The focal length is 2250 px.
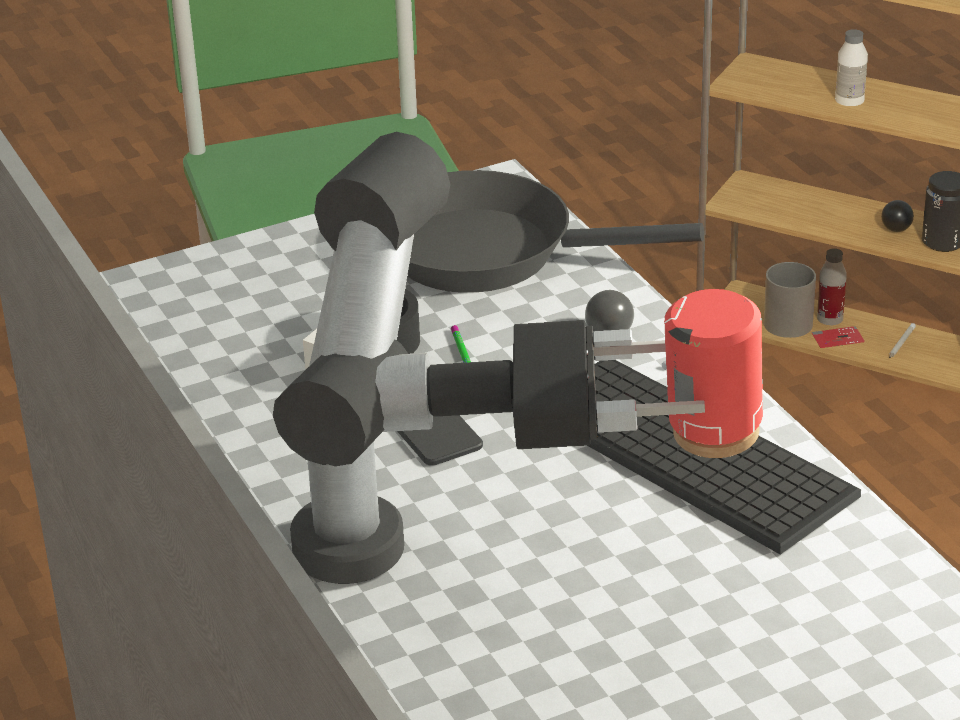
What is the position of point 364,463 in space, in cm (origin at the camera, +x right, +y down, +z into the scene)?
(-11.3, 10.1, 219.4)

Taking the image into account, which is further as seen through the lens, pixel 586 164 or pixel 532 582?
pixel 586 164

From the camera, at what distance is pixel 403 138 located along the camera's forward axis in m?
2.02

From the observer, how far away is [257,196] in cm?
375.1

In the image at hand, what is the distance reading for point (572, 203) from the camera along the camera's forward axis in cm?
460.8

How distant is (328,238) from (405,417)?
18.6 cm

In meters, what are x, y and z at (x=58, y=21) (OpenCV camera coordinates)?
(-1.012, -0.812, 5.391)

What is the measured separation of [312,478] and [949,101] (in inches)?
79.21

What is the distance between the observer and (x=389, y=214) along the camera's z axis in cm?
195.7

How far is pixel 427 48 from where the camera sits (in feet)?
17.10

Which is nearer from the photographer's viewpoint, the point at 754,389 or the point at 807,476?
the point at 754,389

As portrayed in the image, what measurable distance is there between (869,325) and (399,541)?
2107mm

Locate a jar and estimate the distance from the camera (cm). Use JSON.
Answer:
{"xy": [715, 371], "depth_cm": 189.1}

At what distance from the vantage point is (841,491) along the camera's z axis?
91.07 inches

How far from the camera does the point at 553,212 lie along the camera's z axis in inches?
108.98

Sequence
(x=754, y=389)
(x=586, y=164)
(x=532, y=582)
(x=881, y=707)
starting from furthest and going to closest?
1. (x=586, y=164)
2. (x=532, y=582)
3. (x=881, y=707)
4. (x=754, y=389)

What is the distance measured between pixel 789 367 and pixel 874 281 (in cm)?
34.5

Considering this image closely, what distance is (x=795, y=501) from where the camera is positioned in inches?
90.56

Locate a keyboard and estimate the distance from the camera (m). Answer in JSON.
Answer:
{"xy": [726, 488], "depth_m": 2.322}
